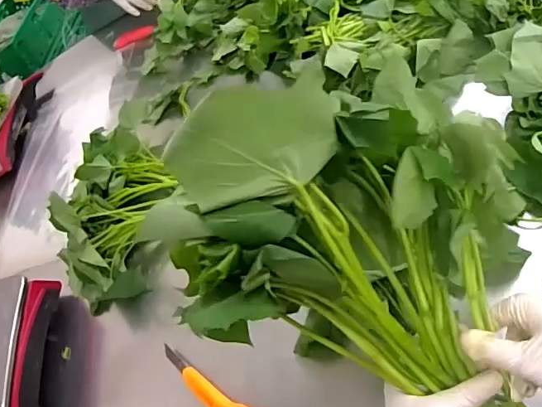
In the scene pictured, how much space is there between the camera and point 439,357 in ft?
1.12

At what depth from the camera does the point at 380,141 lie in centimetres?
32.4

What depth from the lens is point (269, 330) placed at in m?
0.61

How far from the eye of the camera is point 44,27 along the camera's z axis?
170.4cm

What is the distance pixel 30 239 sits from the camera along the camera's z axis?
942 millimetres

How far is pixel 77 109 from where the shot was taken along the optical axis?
1.23 meters

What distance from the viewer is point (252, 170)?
327mm

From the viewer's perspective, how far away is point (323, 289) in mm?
320
